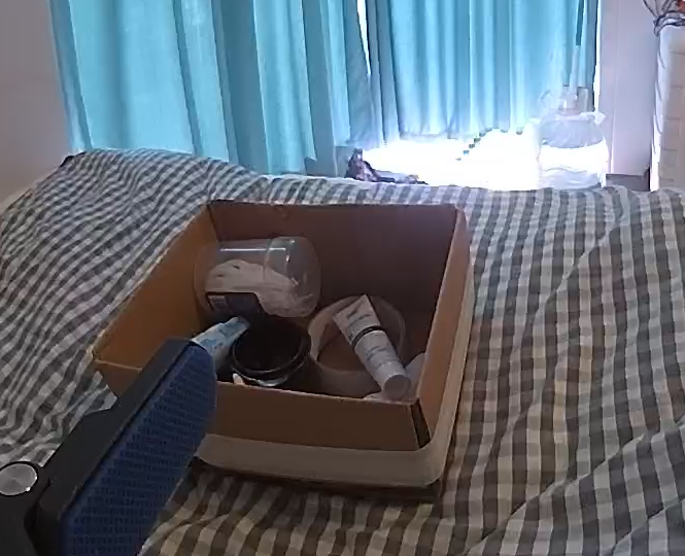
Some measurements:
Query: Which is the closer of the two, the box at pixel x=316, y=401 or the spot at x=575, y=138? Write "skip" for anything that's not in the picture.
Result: the box at pixel x=316, y=401
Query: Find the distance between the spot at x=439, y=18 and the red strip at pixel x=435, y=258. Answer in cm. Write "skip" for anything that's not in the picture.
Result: skip
